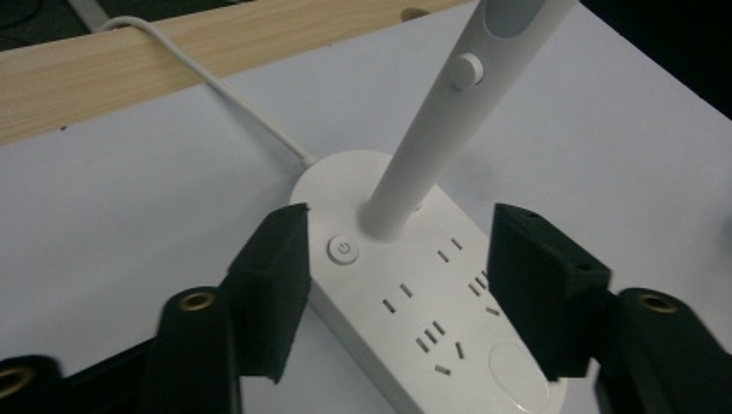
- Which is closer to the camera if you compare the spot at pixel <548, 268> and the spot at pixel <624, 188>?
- The spot at pixel <548, 268>, by the look of it.
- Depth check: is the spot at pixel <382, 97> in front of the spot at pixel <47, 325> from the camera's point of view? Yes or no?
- No
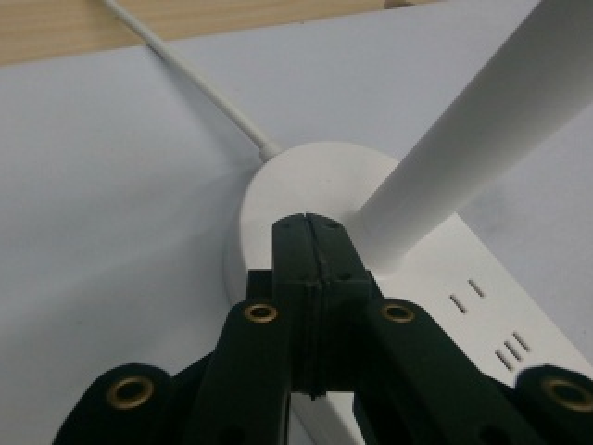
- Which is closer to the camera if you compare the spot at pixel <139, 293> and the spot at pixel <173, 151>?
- The spot at pixel <139, 293>, by the look of it.
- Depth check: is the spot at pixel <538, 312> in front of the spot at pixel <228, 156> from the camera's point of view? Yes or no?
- Yes
